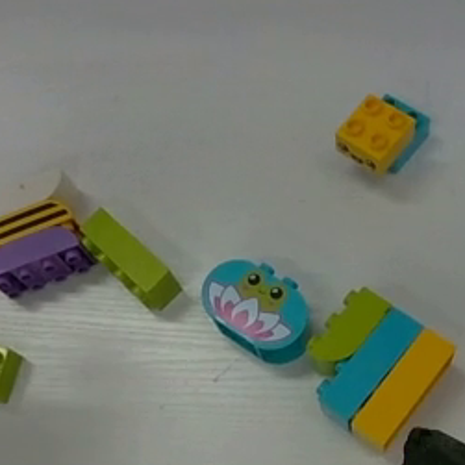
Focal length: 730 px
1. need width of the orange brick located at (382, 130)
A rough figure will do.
0.03 m
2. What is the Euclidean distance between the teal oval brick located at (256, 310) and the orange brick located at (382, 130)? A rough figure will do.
About 0.12 m.
